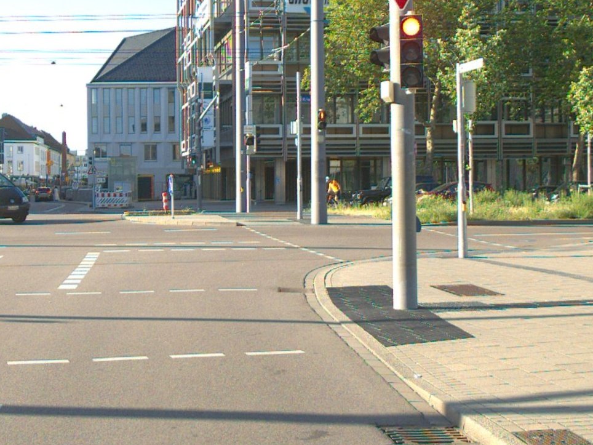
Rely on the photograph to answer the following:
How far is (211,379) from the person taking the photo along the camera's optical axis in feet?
25.0

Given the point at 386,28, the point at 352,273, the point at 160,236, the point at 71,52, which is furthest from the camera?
the point at 386,28

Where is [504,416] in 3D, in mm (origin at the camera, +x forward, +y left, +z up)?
(6410, -1286, -1151)

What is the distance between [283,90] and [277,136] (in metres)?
2.94

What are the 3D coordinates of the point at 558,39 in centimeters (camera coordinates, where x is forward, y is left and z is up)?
(5891, -1511, 1012)

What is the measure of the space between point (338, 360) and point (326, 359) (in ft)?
0.35

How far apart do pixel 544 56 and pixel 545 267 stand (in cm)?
4644

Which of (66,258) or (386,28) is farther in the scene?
(386,28)

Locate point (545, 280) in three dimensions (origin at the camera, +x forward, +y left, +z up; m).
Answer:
(14.64, -3.54, -0.78)

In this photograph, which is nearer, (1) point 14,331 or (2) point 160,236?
(1) point 14,331

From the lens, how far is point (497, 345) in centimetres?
917

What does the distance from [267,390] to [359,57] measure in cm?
5515

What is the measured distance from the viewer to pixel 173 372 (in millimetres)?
7831

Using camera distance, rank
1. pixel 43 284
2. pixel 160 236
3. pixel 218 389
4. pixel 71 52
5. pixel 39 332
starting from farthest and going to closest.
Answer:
pixel 71 52 > pixel 160 236 > pixel 43 284 > pixel 39 332 > pixel 218 389

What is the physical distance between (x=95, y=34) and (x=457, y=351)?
98.6 feet

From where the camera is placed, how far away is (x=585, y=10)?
59974mm

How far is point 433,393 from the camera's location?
7.32 meters

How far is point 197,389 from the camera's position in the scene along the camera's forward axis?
7.29 meters

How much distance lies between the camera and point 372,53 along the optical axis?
59309 mm

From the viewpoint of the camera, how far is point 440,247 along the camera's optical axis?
2266 centimetres

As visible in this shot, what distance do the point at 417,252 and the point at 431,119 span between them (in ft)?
144

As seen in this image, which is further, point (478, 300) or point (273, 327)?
point (478, 300)

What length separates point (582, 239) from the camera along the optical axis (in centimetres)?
2473
